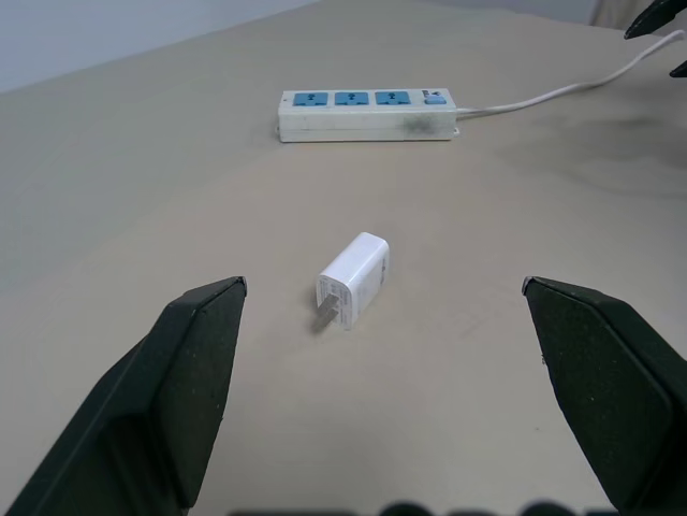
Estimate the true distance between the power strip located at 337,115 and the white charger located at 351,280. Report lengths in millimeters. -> 225mm or so.
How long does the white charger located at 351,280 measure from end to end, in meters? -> It's about 0.065m long.
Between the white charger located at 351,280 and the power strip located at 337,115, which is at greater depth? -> The power strip sits farther back.
